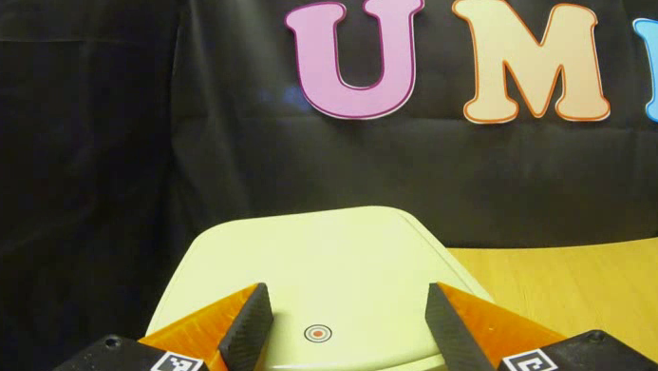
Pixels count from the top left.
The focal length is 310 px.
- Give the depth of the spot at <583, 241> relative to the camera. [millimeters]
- 521 mm.
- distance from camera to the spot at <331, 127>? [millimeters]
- 632 mm.
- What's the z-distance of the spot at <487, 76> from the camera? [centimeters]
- 49.1 cm.
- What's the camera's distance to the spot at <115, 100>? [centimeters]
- 49.5 cm.
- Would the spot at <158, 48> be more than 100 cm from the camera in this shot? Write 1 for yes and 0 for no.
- 0
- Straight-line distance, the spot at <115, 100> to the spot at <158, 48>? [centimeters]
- 19.7 cm.
